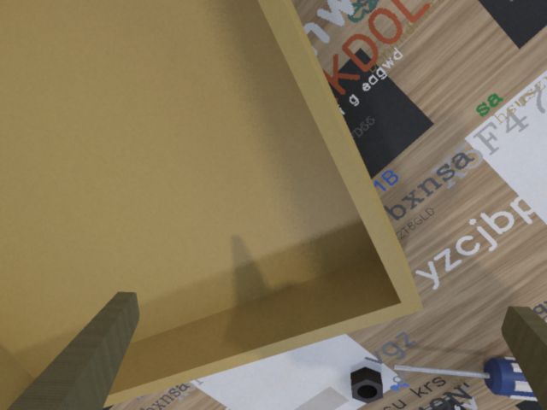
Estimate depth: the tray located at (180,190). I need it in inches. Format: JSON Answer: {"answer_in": 8.5}
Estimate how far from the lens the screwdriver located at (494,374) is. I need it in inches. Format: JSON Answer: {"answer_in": 9.3}
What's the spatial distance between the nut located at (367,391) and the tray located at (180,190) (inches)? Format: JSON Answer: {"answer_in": 6.9}
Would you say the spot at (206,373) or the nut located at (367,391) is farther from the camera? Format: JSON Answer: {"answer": "nut located at (367,391)"}
